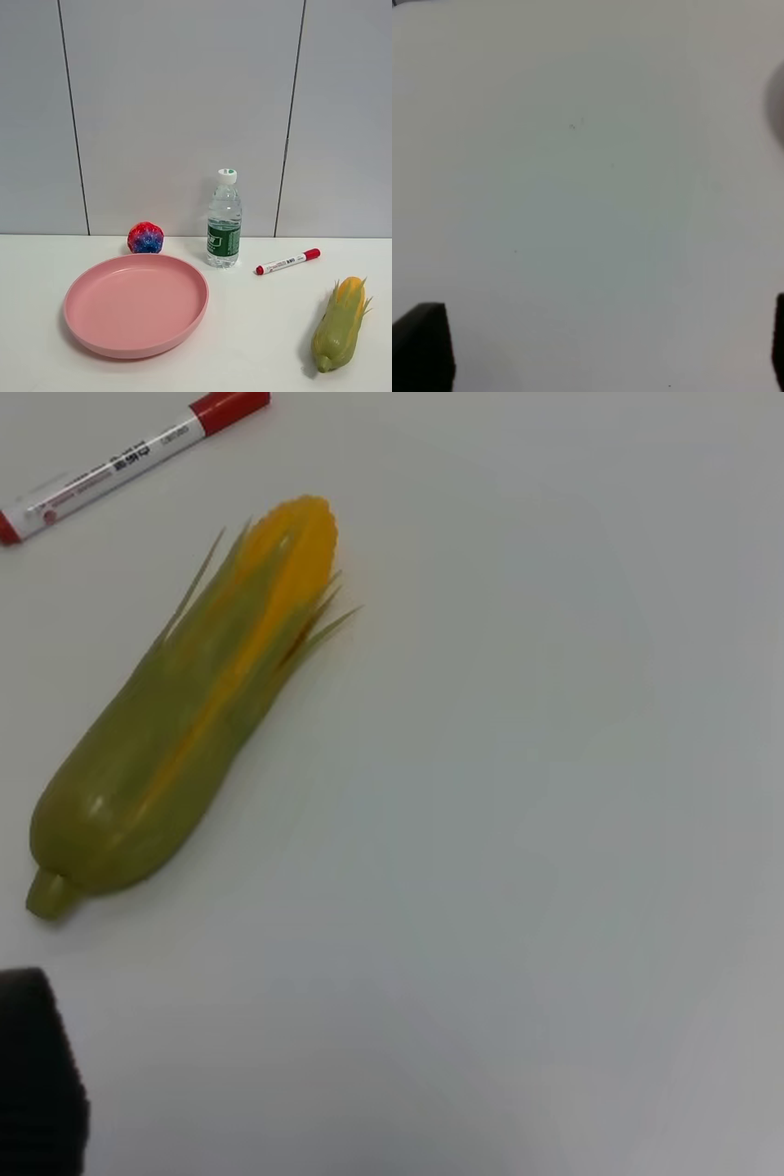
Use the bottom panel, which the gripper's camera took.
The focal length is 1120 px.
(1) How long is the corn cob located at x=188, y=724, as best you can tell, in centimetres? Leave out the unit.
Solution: 20.3
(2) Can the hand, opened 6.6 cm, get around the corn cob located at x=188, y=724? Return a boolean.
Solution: true
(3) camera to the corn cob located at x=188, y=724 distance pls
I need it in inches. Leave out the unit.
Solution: 16.9
